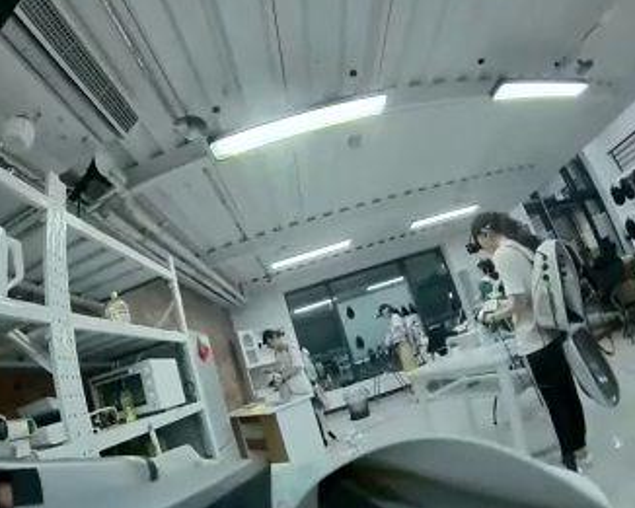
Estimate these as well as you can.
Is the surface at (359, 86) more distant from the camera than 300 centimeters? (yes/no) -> No.
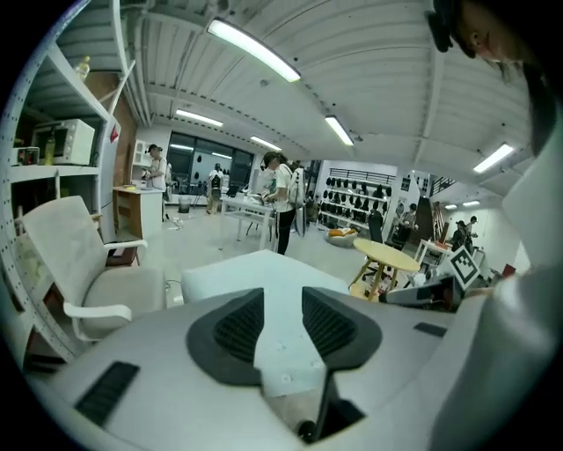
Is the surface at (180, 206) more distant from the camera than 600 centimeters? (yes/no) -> No.
